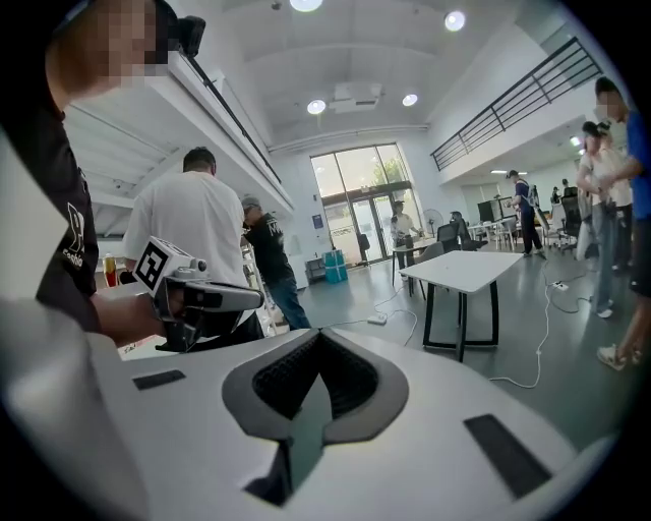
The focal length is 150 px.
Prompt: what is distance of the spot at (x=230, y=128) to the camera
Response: about 1278 millimetres

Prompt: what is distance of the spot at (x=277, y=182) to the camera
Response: about 3283 millimetres

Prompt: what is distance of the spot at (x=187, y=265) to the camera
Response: about 191 millimetres

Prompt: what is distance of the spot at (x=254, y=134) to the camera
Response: about 3528 millimetres

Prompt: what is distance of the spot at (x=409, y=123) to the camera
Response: about 4438 millimetres

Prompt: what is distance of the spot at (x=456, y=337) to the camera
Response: about 1087 millimetres

